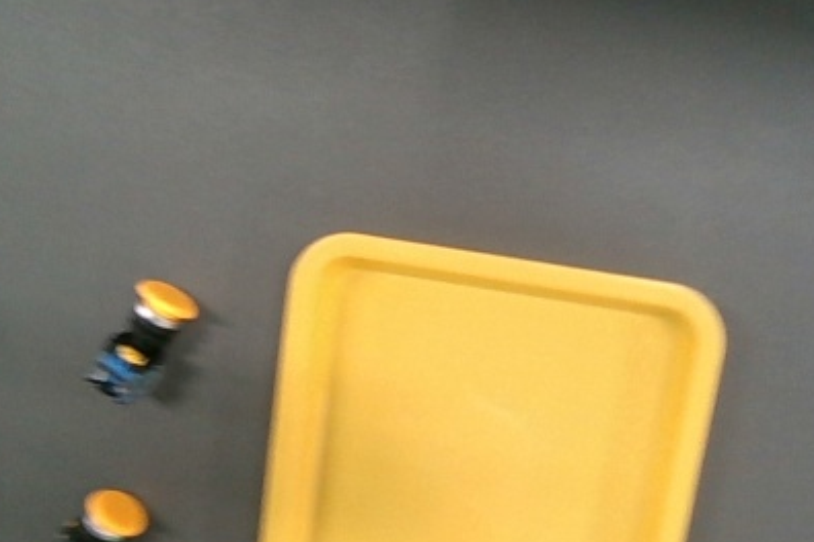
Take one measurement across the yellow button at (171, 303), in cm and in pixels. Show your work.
True size ≈ 4.2 cm
Opposite edges: (136, 286), (195, 315)
Apparent size = √((195 − 136)² + (315 − 286)²) = 66 px
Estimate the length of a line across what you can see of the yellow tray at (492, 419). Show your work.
True size ≈ 27.0 cm
Opposite edges: (267, 470), (685, 539)
Apparent size = √((685 − 267)² + (539 − 470)²) = 424 px
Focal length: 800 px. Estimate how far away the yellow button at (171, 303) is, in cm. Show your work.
Distance = focal length × true size / apparent size = 800 × 4.2 / 66 = 50.9 cm
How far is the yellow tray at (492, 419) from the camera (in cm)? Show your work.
Distance = focal length × true size / apparent size = 800 × 27.0 / 424 = 50.9 cm
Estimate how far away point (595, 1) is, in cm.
48.0
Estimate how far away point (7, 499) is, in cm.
58.5
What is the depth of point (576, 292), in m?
0.482
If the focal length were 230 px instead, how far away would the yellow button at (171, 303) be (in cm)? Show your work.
Distance = focal length × true size / apparent size = 230 × 4.2 / 66 = 14.6 cm
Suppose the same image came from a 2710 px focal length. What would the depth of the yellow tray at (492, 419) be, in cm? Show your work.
Distance = focal length × true size / apparent size = 2710 × 27.0 / 424 = 172.6 cm
